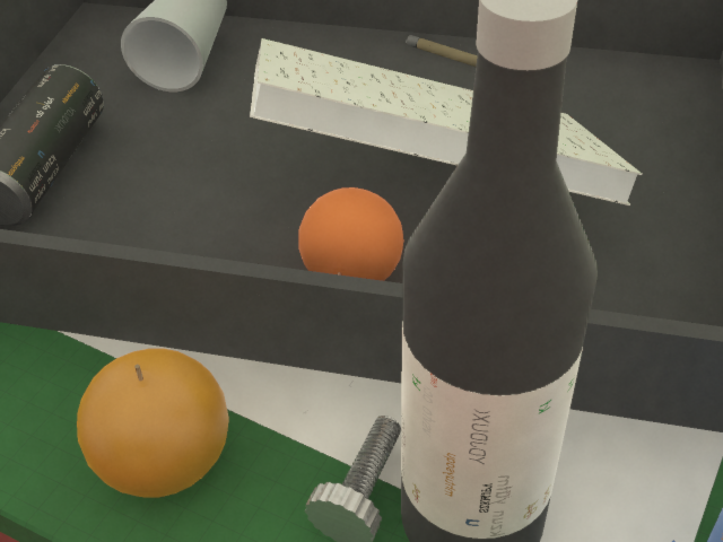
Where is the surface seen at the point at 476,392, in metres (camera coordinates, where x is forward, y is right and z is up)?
(0.373, 0.045, -0.048)

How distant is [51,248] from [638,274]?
14.56 inches

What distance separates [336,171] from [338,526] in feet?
1.00

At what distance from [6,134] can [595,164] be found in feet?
1.31

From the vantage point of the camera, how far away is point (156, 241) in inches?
25.92

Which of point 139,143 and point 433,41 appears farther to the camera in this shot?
point 433,41

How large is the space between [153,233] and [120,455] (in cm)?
22.8

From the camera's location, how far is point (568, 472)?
0.52 metres

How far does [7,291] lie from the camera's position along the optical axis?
1.927 ft

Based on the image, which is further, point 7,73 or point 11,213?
point 7,73

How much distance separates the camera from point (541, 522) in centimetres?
47.0

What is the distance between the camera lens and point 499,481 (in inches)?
16.36

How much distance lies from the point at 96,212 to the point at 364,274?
0.22 m

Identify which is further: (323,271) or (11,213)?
(11,213)

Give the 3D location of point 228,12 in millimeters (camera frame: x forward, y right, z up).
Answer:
(871, -122, 237)

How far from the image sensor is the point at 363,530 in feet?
1.56

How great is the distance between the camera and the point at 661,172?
69.8cm

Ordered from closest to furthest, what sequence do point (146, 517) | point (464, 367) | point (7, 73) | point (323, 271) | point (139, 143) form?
point (464, 367) → point (146, 517) → point (323, 271) → point (139, 143) → point (7, 73)

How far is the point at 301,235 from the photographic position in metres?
0.59

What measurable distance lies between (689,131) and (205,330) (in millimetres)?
408

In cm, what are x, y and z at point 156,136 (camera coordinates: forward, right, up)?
(74.5, -16.1, 10.6)

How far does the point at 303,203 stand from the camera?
682mm

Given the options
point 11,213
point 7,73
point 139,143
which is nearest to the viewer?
point 11,213
